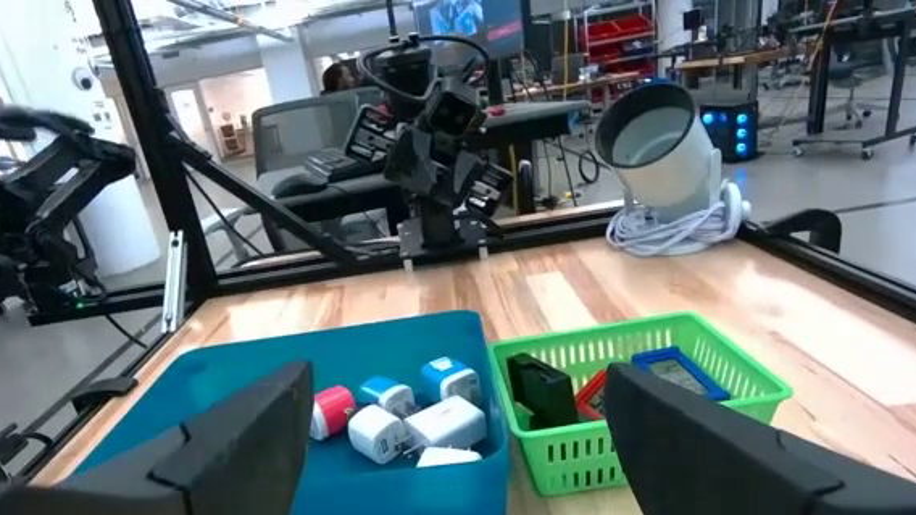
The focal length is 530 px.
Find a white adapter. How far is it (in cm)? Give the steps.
Position in the image: (449, 425)
Edges: (413, 444), (481, 412)
Span in the image = √((481 - 413)² + (444 - 412)²) = 75 px
Real span ≈ 5.2 cm
Depth = focal length × real span / span in the image = 530 × 5.2 / 75 = 36.7 cm
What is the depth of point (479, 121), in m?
0.555
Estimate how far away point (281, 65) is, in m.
3.786
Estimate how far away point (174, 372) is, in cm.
41.8
